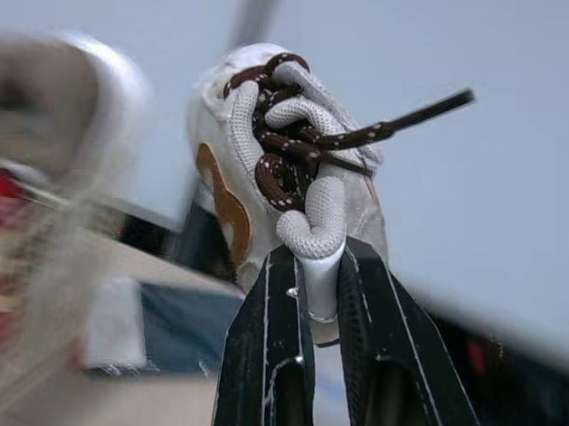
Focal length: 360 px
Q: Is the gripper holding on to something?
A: Yes, it is gripping the front part of a white shoe.
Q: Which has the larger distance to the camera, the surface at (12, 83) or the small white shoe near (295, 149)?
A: the surface at (12, 83)
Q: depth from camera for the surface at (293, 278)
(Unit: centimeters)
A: approximately 7.5 centimeters
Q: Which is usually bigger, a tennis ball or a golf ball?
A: A tennis ball
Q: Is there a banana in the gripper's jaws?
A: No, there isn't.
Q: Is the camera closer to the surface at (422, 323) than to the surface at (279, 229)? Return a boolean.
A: true
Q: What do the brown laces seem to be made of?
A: Woven fabric cord
